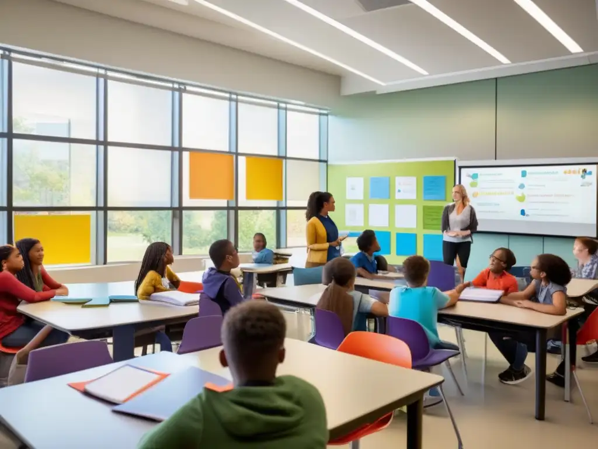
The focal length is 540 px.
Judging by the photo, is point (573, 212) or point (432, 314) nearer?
point (432, 314)

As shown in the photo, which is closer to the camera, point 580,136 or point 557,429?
point 557,429

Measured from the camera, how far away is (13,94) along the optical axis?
6.46 m

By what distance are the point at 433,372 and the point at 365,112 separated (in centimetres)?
640

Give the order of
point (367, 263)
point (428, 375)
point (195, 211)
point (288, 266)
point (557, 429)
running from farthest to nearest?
1. point (195, 211)
2. point (288, 266)
3. point (367, 263)
4. point (557, 429)
5. point (428, 375)

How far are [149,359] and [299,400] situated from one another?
1.19 metres

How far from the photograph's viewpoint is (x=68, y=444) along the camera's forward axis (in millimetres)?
1499

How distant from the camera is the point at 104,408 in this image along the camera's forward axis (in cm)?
176

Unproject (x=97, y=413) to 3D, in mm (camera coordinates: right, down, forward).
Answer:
(-642, 601, 1718)

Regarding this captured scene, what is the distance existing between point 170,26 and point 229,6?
1.87 meters

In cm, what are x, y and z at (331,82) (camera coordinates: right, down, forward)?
(61, -263, 998)

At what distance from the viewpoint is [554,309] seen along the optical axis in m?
3.57

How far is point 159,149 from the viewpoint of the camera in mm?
7910

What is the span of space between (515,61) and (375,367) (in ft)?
20.2

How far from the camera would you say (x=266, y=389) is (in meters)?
1.29

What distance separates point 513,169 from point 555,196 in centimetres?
71

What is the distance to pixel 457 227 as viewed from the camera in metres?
6.74

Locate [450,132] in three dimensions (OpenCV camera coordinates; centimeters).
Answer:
(240, -145, 853)

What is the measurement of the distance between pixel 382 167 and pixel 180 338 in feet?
19.8

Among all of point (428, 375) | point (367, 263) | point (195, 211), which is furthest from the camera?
point (195, 211)

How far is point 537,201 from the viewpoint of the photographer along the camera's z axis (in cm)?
738

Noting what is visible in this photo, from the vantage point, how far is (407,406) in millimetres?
2051

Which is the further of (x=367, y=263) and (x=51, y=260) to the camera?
(x=51, y=260)
